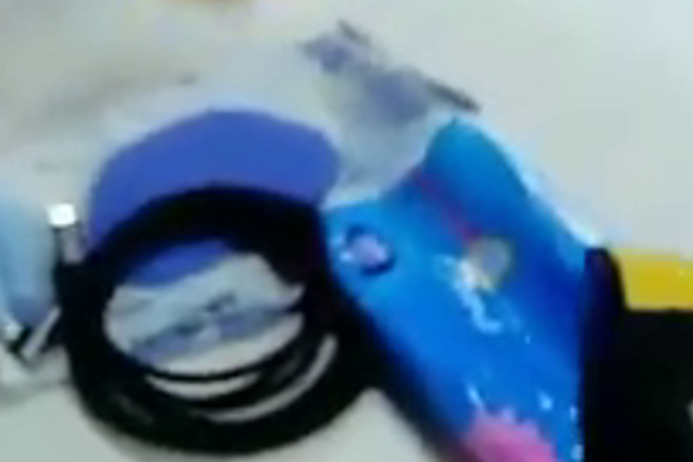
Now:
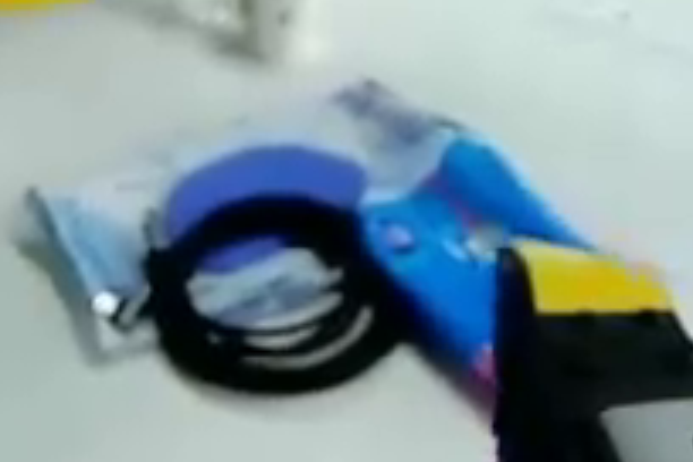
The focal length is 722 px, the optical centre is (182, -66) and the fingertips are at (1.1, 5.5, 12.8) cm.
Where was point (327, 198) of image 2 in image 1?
[286, 193]
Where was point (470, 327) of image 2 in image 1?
[449, 371]
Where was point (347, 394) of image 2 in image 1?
[297, 456]
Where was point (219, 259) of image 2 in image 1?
[149, 269]
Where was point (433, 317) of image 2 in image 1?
[406, 358]
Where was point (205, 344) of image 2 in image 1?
[124, 389]
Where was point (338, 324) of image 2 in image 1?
[287, 367]
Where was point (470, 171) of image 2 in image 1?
[464, 166]
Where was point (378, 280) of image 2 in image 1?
[343, 307]
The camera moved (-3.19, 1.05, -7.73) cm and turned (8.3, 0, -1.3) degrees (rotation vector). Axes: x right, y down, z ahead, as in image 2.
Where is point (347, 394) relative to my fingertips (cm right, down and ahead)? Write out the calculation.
Same point in image 1: (297, 456)
Lens distortion: too large to triangulate
Depth by eye ≈ 23.2 cm
Right of the camera ≈ 6.4 cm
Down from the camera ≈ 17.8 cm
Offset = (right, down, depth) - fingertips = (6.4, 17.8, 23.2) - (1.1, 5.5, 12.8) = (5.3, 12.3, 10.4) cm
Between the fingers? no
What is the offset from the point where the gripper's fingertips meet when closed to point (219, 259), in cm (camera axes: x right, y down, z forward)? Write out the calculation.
Same point in image 1: (149, 269)
Lens distortion: large, but it mostly cancels out here
Without the rotation = (149, 269) rotated by (-8.3, 0, 1.3) degrees = (137, 405)
Disparity in y = 405 - 259 = 146 px
Pixels from centre = 405 - (-66) = 471 px
Depth = (focal length × move down - pixels from centre × move ahead) / disparity = (722 × 1.05 - 471 × (-7.73)) / 146 = (758.1 - (-3640.83)) / 146 = 4398.93 / 146 = 30.1 cm
Right of the camera ≈ 1.7 cm
Down from the camera ≈ 14.7 cm
Offset = (right, down, depth) - fingertips = (1.7, 14.7, 30.1) - (1.1, 5.5, 12.8) = (0.6, 9.2, 17.3) cm
Between the fingers? no
